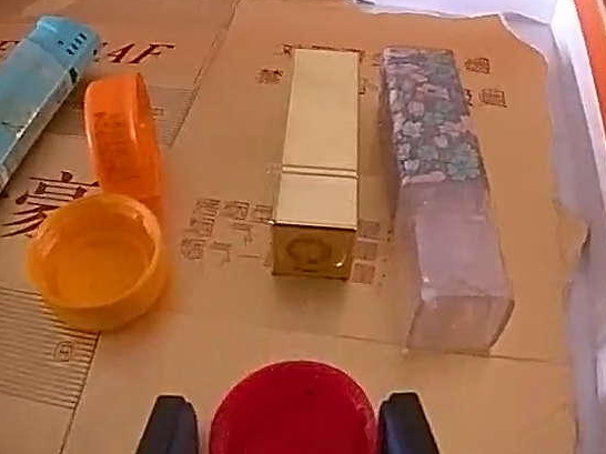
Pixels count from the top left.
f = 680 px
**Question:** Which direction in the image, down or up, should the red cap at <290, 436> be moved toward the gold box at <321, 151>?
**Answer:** Up.

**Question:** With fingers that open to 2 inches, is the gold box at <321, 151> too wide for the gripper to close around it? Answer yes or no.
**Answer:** No.

